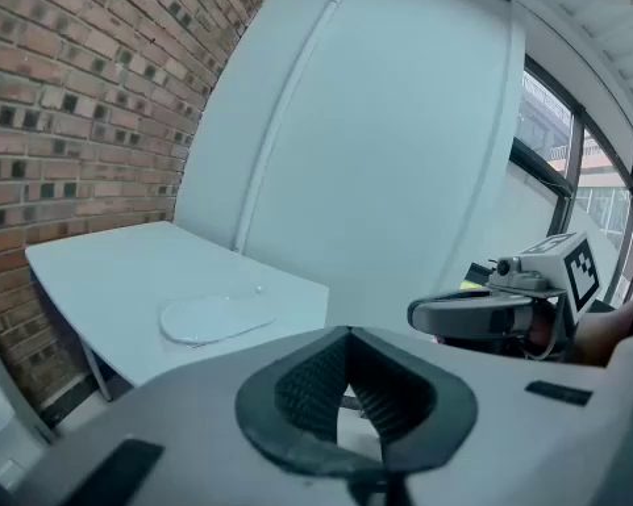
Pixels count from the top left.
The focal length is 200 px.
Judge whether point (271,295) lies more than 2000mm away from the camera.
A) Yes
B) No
B)
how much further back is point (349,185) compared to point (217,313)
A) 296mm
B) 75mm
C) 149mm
A)
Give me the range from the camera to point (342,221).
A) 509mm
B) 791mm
B)
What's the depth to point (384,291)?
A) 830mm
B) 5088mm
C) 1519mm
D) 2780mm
A)
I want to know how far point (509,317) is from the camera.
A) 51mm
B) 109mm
B)
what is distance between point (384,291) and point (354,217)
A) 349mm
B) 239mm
A)
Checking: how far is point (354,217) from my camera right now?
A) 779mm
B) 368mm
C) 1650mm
A)
